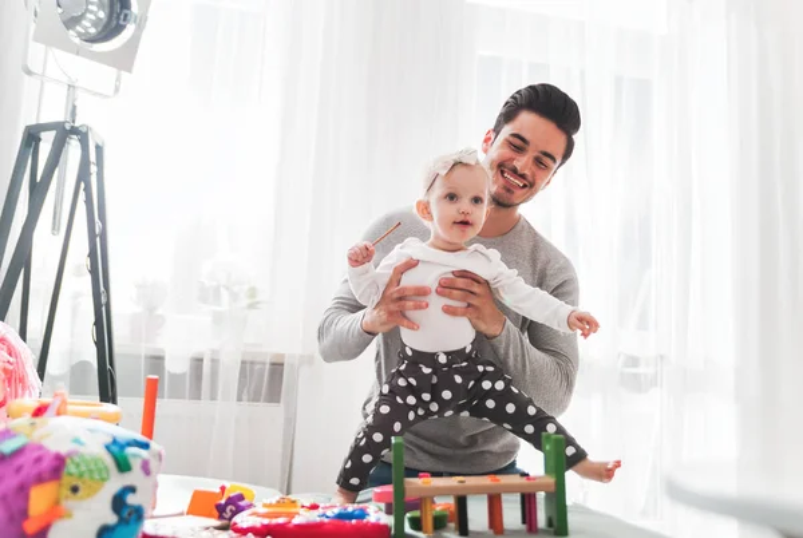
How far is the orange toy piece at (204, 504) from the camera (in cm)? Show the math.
Opposite edges: (186, 510), (217, 514)
Actual size ≈ 4.4 cm
Size in pixels = √((217 − 186)² + (514 − 510)²) = 31 px
Focal length ≈ 750 px
Depth = focal length × actual size / size in pixels = 750 × 4.4 / 31 = 106.5 cm
